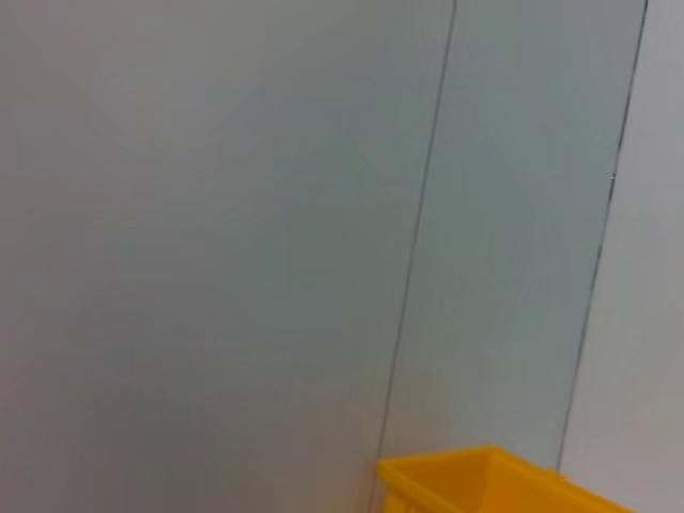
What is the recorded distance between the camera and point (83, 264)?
0.325 metres

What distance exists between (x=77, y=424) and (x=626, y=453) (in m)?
0.671

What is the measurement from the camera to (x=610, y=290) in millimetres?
801

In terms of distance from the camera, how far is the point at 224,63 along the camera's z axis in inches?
14.37

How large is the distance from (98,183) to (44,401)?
0.109 m

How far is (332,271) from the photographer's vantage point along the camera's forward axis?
0.443m

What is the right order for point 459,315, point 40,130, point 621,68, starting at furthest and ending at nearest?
point 621,68 → point 459,315 → point 40,130

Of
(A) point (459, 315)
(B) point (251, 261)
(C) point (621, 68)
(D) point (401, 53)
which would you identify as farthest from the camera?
(C) point (621, 68)

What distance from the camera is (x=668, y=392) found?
0.756m

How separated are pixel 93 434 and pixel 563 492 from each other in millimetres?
371

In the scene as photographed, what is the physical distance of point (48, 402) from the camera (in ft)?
1.043

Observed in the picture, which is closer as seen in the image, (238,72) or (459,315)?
(238,72)

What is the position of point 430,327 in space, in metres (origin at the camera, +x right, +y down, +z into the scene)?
(0.079, 0.056, 0.538)

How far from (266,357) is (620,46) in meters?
0.574

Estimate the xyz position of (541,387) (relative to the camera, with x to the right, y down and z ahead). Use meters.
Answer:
(0.231, 0.143, 0.734)

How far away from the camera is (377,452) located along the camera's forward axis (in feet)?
1.665

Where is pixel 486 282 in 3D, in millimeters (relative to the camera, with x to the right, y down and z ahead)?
(139, 21, 599)

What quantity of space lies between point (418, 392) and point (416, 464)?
0.059 m

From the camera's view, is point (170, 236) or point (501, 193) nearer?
point (170, 236)

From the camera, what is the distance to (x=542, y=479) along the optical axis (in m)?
0.537

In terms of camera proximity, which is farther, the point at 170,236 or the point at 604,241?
the point at 604,241

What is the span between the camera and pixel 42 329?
313 mm

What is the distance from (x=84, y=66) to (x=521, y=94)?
1.318ft
